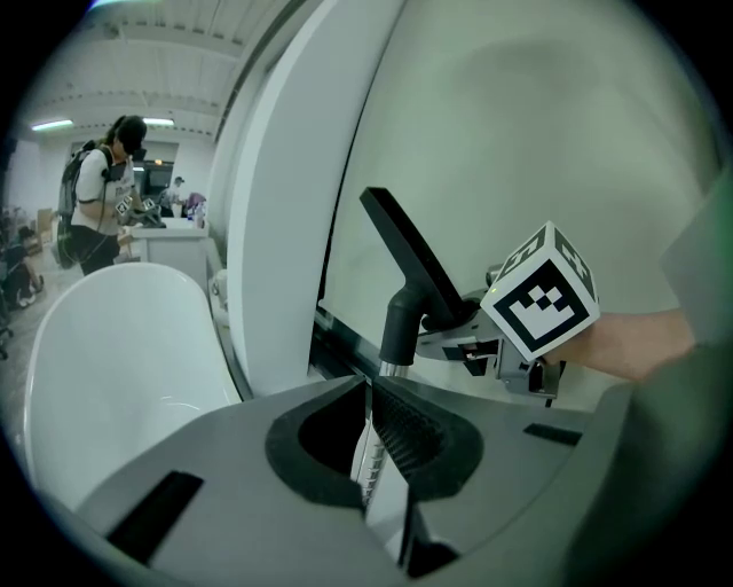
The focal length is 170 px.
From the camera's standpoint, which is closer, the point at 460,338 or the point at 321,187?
the point at 460,338

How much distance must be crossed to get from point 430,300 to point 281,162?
364 millimetres

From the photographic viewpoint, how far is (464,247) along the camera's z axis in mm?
222

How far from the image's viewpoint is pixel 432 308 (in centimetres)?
18.1

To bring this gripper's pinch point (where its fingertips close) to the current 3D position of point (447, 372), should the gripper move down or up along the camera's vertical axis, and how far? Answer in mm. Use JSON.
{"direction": "down", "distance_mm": 75}

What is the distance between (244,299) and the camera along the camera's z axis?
1.072 feet

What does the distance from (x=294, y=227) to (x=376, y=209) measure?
0.815ft

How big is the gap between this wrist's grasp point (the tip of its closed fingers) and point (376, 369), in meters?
0.61

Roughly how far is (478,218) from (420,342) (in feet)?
0.61

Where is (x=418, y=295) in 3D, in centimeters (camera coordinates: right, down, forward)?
(5.4, 0.4, 17.7)

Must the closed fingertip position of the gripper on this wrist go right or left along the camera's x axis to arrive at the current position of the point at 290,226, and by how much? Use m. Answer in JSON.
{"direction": "left", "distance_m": 0.174}

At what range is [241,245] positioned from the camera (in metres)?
0.30

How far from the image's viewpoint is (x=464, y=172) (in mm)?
205

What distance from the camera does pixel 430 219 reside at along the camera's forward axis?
0.25 m

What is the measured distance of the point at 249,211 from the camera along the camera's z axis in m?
0.27

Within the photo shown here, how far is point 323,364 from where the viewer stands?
0.64m

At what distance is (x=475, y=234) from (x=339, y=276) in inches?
11.04

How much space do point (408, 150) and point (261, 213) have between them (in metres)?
0.30

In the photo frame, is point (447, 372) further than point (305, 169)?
No

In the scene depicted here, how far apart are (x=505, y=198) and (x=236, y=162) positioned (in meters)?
1.94

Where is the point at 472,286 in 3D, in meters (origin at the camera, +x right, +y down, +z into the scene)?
(0.147, -0.007, 0.221)

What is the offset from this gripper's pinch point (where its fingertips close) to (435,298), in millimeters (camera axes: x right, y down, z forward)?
(64, -45, 65)

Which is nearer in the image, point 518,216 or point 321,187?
point 518,216

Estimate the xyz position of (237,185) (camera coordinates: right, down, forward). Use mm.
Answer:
(-313, -256, 321)

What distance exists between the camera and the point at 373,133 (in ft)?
0.94

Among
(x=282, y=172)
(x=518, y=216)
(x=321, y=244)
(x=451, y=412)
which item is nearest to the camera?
(x=451, y=412)

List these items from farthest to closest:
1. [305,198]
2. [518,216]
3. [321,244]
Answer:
[321,244] > [305,198] > [518,216]
